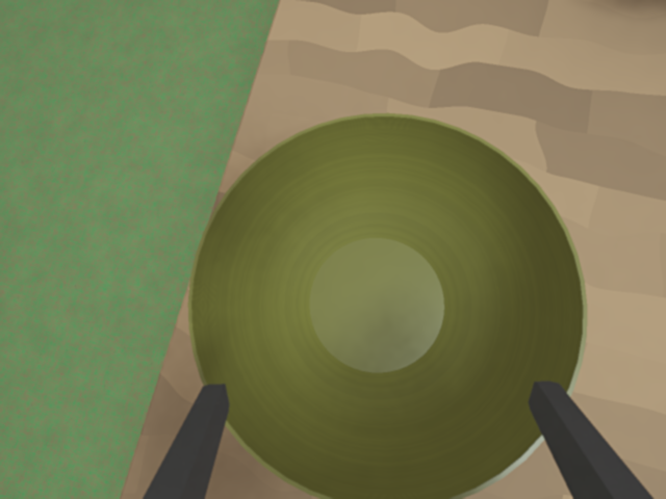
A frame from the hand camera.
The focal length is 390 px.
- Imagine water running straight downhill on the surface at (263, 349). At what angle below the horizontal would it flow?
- ~53 deg
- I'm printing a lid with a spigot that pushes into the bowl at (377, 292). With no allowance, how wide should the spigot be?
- ~14.2 cm
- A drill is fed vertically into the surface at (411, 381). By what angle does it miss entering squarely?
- ~41 deg
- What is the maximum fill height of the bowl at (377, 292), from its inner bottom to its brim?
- ~6.2 cm
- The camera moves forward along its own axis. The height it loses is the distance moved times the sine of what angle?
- ~77 deg
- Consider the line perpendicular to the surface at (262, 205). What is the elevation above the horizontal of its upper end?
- ~21 deg
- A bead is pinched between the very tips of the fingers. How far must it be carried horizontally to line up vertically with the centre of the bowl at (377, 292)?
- ~3.2 cm
